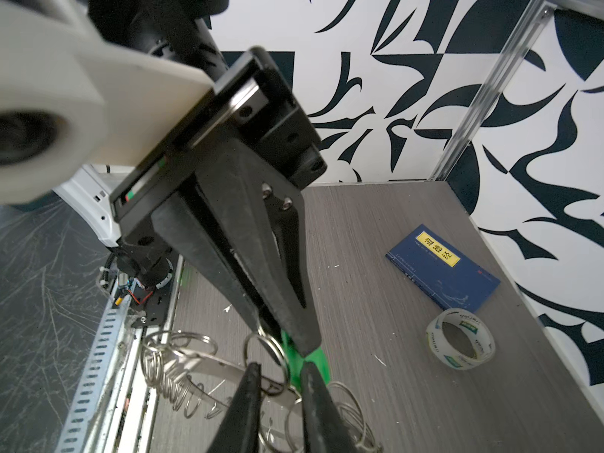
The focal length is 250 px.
Question: what's the real distance the spot at pixel (136, 319) to the yellow label at pixel (439, 253)
[mm]
Answer: Approx. 637 mm.

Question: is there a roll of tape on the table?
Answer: yes, there is

Question: If I'm looking through this camera, how far away is the yellow label at pixel (439, 253)? [mm]
Answer: Approx. 591 mm.

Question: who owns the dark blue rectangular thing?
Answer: i can't tell who owns it from a photo.

Question: is the spot at pixel (464, 146) closer than 400 mm to the camera
Answer: No.

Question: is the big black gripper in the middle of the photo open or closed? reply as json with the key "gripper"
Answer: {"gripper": "closed"}

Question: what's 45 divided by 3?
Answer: 45 divided by 3 is 15.

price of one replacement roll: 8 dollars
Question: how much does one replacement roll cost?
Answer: one replacement roll costs 8 dollars.

Question: In three-dimensional space, how far apart are the spot at pixel (512, 242) and the spot at pixel (213, 183)? [mm]
Answer: Approx. 733 mm.

